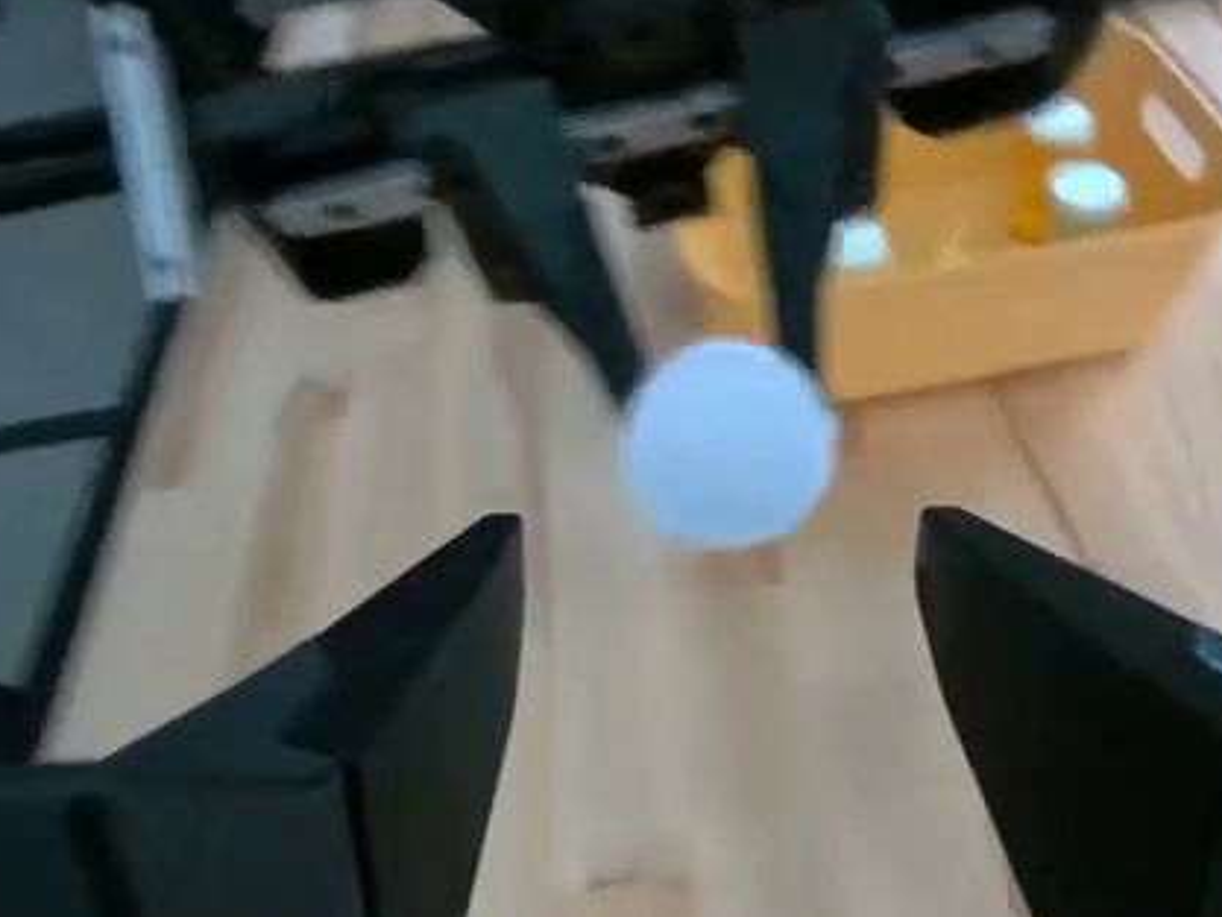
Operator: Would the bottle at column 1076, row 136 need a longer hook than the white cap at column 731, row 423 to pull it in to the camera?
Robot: yes
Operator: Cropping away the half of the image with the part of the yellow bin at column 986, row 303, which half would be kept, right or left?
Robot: left
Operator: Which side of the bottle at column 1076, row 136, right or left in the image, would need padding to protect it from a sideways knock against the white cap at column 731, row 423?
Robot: left
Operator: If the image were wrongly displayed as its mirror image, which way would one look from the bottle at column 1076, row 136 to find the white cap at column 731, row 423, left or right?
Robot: right
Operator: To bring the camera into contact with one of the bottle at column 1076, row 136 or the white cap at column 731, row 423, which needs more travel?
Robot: the bottle
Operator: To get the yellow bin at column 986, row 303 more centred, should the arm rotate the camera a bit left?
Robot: no
